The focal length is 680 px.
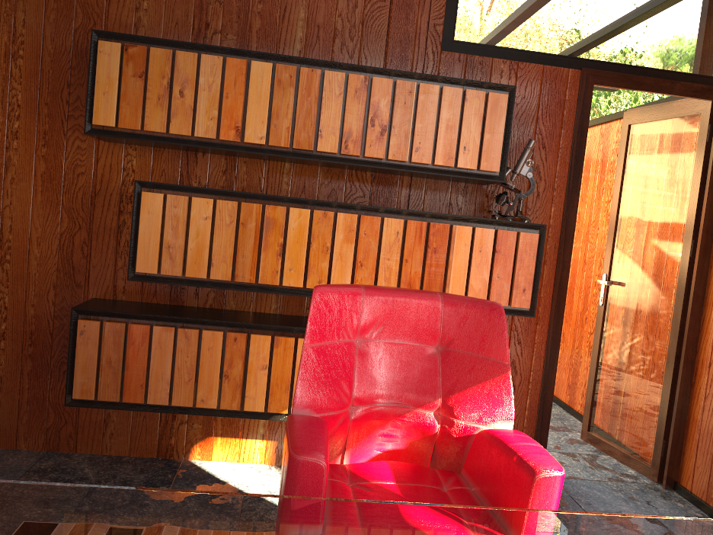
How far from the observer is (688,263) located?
10.6 ft

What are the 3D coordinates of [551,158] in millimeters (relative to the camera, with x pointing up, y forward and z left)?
(494, 3063, -886)

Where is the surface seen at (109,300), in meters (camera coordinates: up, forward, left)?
(-0.14, 2.89, 1.05)

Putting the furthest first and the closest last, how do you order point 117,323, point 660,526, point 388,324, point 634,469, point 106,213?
point 634,469, point 106,213, point 117,323, point 388,324, point 660,526

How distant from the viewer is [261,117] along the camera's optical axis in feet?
8.57

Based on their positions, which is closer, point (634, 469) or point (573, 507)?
point (573, 507)

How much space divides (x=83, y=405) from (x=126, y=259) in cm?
64

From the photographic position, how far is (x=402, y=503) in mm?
1252

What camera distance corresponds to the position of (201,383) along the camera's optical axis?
2.68 m

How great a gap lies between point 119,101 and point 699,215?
8.72ft

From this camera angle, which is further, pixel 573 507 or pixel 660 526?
pixel 573 507

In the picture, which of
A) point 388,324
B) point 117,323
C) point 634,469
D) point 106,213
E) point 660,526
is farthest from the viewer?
point 634,469

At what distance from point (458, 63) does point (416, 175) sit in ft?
1.81

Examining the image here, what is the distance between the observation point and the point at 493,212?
9.36ft

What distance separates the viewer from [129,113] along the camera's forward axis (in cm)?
257

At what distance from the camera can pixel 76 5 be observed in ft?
9.24

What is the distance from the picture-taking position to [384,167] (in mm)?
2695

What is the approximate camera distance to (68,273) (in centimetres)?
290

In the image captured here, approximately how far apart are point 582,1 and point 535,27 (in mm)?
248

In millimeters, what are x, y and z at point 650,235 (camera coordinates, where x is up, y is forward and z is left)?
(170, 3520, -1545)

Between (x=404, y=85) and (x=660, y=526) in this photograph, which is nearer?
(x=660, y=526)

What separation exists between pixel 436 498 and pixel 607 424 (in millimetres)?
2374

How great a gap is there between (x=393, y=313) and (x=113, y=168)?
1.56 metres
